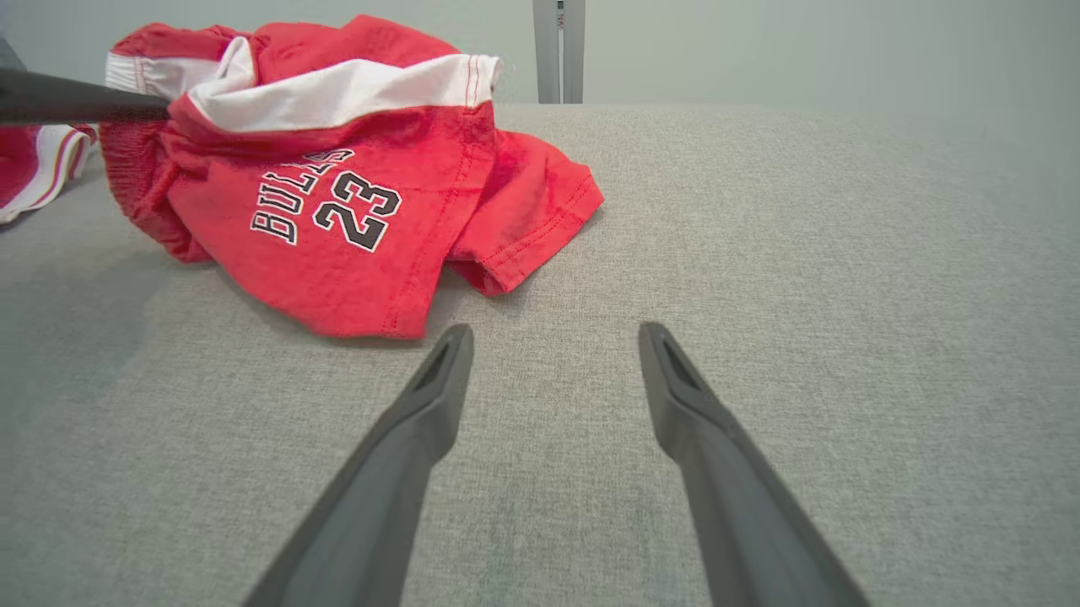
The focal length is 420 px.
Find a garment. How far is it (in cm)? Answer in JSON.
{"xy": [337, 169], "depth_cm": 21.2}
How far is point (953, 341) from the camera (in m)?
0.184
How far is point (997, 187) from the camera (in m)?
0.277
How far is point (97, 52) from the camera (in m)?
0.684
